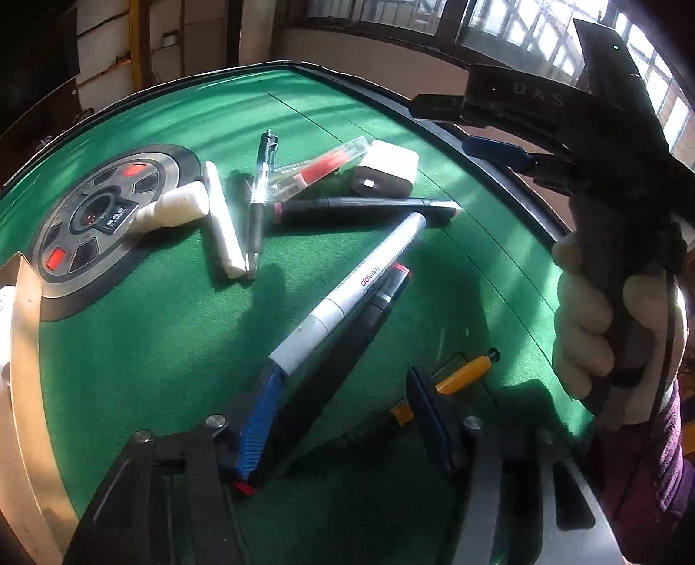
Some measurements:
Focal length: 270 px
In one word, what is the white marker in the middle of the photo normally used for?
writing

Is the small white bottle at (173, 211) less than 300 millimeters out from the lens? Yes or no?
Yes

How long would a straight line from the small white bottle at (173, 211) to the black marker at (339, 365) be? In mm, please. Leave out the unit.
144

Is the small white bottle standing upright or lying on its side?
lying on its side

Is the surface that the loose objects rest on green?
yes, it is green

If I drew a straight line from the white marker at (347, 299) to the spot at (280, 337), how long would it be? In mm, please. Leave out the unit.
41

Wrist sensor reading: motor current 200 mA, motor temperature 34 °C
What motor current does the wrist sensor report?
200 mA

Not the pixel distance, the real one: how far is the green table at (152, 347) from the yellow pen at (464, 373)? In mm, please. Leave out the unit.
175

